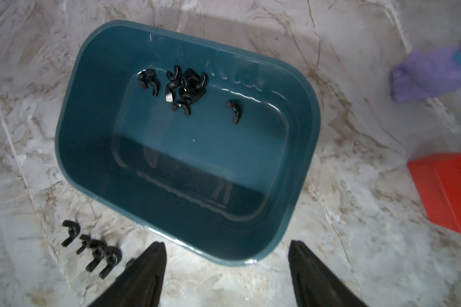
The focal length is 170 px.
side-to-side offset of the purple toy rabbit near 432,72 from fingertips Around 0.155 metres right.
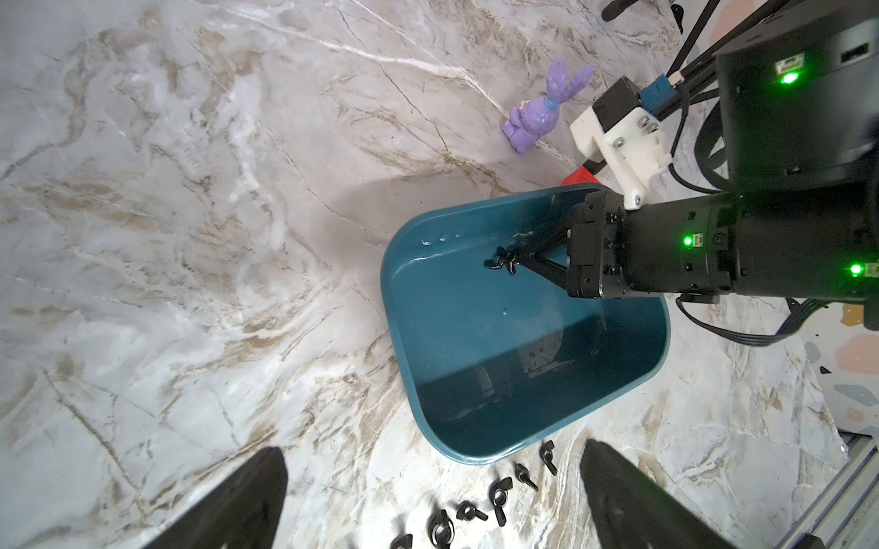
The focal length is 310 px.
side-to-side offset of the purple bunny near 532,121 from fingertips Around 0.092 metres right.
